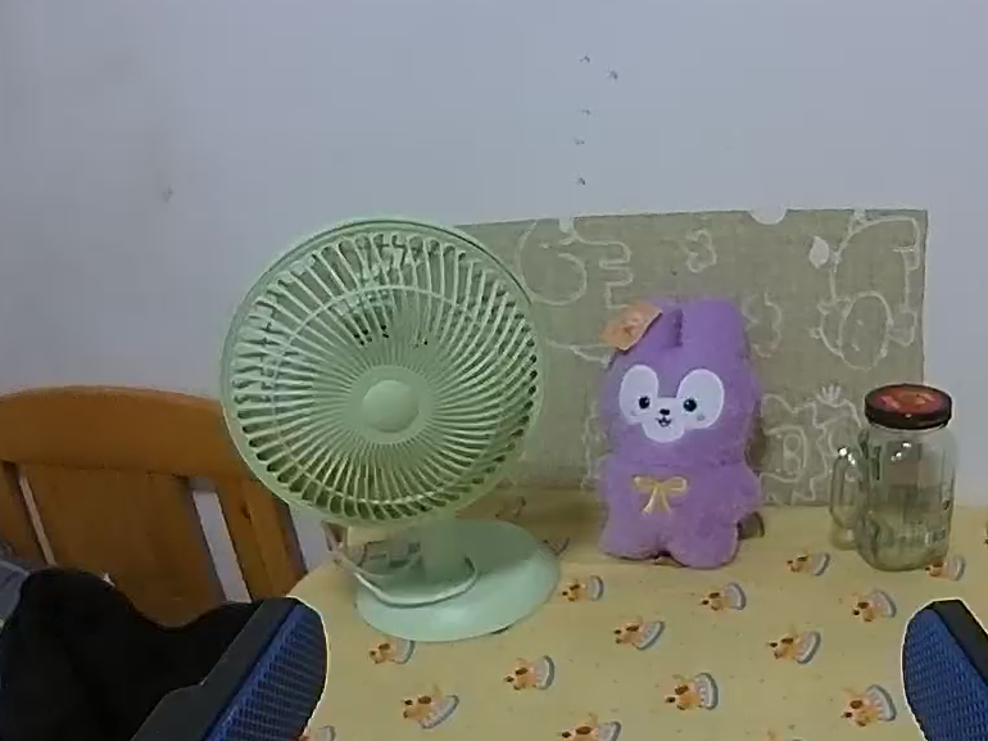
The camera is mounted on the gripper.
Can you tell me if the purple plush bunny is too wide for a gripper that opens to 5 cm?
A. Yes B. No
A. Yes
Determine whether the purple plush bunny must move left or right to become horizontally centred in the image.
A. left B. right
A. left
